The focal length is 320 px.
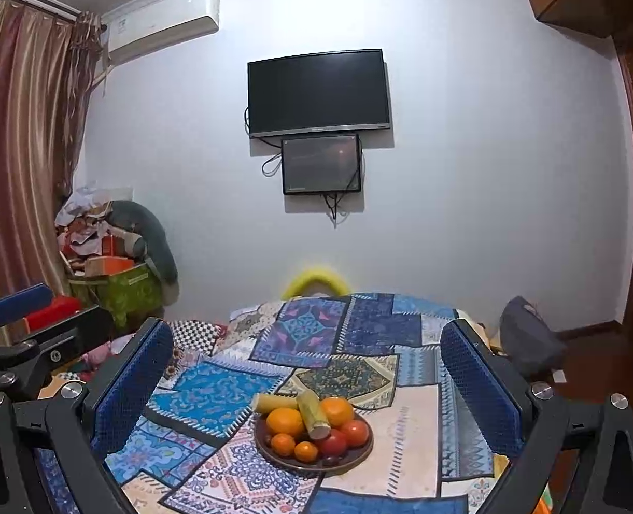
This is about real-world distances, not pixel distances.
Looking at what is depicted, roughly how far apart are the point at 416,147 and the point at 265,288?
1.104 m

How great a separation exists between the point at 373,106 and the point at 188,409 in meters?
1.459

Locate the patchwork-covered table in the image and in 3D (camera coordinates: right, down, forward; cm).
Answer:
(408, 414), at (16.2, 27.8, 49.8)

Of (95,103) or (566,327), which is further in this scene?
(95,103)

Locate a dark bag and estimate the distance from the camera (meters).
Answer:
[530,337], 1.344 meters

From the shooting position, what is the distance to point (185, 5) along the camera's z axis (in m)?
1.368

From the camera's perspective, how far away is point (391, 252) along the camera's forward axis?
1.623 meters

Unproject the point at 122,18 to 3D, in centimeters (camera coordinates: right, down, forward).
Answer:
(-133.5, -162.0, 143.7)

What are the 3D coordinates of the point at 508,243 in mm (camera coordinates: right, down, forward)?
(1041, -58, 1517)

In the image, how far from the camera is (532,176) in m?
1.420

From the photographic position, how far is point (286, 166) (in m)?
1.537

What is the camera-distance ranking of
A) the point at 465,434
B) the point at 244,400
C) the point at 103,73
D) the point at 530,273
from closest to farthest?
the point at 465,434 → the point at 244,400 → the point at 530,273 → the point at 103,73

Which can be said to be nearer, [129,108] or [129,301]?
[129,301]

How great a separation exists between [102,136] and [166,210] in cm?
79.9

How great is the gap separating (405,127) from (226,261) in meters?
1.207

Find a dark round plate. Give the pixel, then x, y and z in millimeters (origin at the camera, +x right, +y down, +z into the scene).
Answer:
(364, 453), at (74, 300, 418)

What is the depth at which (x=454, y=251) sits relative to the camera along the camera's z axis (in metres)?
1.570

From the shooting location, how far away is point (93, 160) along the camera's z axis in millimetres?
1792

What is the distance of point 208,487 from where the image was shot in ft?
1.110

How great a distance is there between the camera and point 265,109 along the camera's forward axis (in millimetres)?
1501
